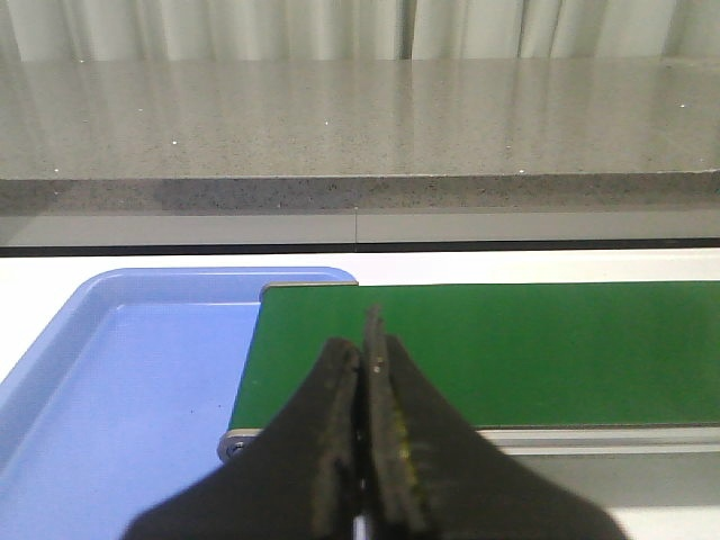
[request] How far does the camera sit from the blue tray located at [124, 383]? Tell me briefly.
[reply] Roughly 44.6 cm from the viewpoint.
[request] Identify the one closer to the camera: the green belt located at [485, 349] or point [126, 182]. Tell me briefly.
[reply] The green belt located at [485, 349], it seems.
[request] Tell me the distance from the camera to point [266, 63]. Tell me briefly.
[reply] Roughly 104.1 cm.
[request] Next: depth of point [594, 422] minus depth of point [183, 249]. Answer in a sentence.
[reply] My estimate is -30.5 cm.
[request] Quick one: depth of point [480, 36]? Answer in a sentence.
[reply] It's about 103.5 cm away.
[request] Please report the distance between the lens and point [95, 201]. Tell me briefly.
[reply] 59.6 cm or so.
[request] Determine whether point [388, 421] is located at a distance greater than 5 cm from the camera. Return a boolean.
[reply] True
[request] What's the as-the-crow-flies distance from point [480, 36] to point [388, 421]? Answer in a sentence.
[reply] That's roughly 106.2 cm.
